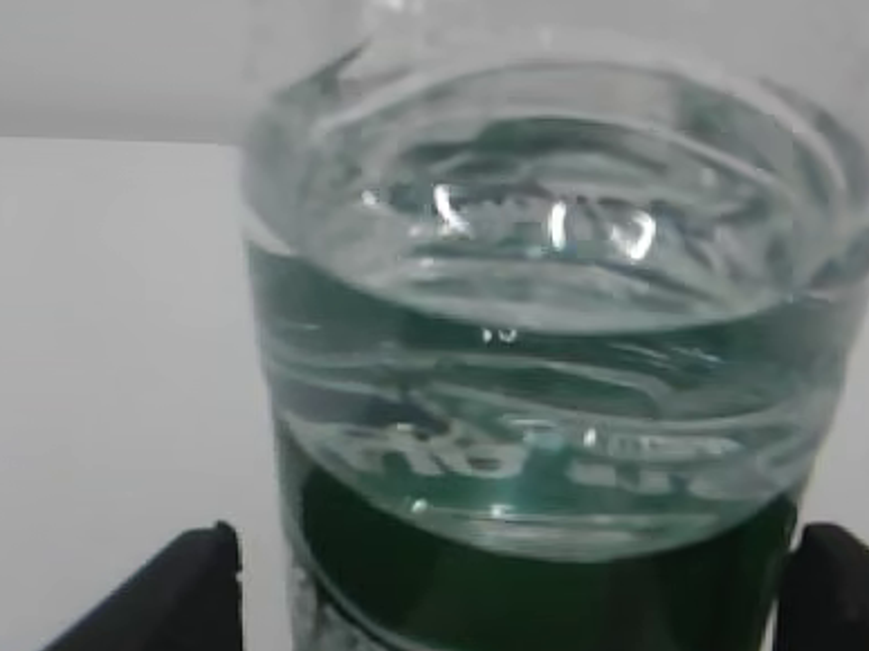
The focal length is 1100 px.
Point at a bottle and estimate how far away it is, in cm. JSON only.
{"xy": [573, 131], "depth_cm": 34.0}
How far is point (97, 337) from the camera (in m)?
0.247
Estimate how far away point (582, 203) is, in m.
0.311
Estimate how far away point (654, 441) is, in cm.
23.0
